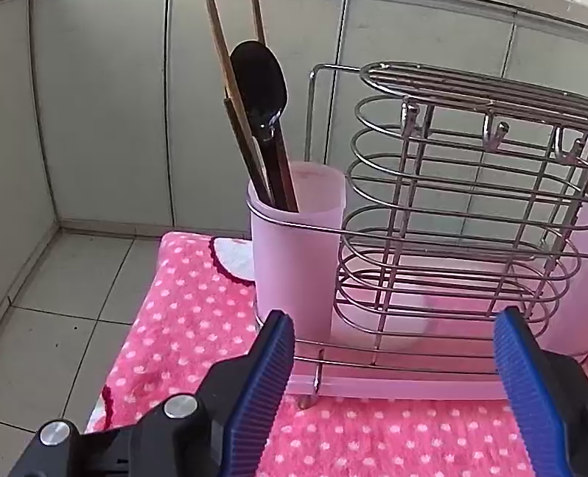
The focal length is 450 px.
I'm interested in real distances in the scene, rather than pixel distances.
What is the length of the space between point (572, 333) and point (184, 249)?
0.361 meters

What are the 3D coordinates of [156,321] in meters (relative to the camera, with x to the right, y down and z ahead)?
(-0.123, 0.072, 0.383)

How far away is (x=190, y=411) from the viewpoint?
0.270 ft

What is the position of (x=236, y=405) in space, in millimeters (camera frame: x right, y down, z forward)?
(-13, 33, 87)

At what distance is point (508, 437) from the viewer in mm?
300

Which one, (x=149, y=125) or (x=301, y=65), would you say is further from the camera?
(x=149, y=125)

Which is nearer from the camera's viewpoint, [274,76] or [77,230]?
[274,76]

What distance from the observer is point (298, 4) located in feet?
2.905

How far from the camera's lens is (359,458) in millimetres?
296

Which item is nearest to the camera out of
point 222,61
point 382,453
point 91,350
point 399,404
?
point 222,61

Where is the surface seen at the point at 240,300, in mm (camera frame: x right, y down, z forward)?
(-50, 57, 416)

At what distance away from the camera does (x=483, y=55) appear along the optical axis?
36.27 inches

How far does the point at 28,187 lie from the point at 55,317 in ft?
1.118

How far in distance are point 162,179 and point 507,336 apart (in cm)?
113.3

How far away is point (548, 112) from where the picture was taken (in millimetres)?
194

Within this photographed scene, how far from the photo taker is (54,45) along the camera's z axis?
3.077 feet

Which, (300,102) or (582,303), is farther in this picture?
(300,102)

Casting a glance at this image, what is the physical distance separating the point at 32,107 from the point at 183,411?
3.961 feet

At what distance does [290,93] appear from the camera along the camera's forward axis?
39.55 inches

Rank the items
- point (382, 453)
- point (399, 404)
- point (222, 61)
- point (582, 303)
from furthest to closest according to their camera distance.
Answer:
point (399, 404), point (382, 453), point (582, 303), point (222, 61)

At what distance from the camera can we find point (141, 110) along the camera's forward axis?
3.408 feet

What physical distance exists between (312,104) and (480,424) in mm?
846

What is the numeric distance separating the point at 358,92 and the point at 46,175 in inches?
35.17
